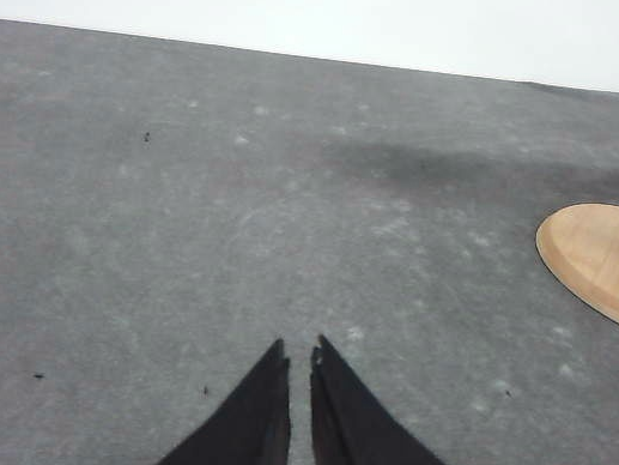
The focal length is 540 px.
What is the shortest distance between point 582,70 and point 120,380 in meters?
0.74

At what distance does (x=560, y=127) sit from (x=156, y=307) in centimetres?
51.5

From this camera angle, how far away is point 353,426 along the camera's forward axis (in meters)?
0.09

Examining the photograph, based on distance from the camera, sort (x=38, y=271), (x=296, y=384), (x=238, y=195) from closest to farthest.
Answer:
1. (x=296, y=384)
2. (x=38, y=271)
3. (x=238, y=195)

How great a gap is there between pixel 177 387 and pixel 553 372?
196 mm

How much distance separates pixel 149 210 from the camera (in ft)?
1.19

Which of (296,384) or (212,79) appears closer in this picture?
(296,384)

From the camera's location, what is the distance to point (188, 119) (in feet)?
1.62

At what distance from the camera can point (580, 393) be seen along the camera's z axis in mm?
285

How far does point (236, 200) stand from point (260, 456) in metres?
0.32

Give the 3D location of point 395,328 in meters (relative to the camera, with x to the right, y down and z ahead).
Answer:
(0.048, 0.054, 0.303)

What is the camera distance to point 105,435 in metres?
0.22

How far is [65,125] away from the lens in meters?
0.45

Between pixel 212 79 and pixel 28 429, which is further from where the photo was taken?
pixel 212 79

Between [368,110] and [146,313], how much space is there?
372mm

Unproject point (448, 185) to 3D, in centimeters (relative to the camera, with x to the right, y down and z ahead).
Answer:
(11.7, -4.0, 45.9)

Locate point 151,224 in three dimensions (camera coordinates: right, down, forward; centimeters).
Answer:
(-10.2, -0.5, 34.9)

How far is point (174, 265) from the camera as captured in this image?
1.045 ft

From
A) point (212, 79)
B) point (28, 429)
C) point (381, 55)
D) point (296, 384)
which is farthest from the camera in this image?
point (381, 55)

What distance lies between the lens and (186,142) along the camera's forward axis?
0.45m

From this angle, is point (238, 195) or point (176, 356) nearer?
point (176, 356)

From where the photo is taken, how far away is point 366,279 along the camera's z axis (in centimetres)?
33.5

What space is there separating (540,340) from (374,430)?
0.853 feet
